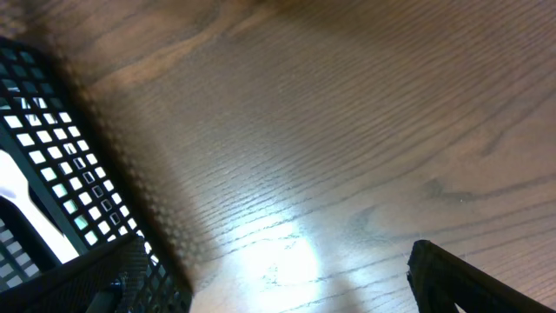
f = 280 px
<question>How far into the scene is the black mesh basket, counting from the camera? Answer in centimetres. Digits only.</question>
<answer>19.2</answer>
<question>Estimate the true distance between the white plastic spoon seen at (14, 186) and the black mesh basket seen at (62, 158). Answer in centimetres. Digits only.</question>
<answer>9.7</answer>
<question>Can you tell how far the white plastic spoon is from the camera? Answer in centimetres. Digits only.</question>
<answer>24.1</answer>
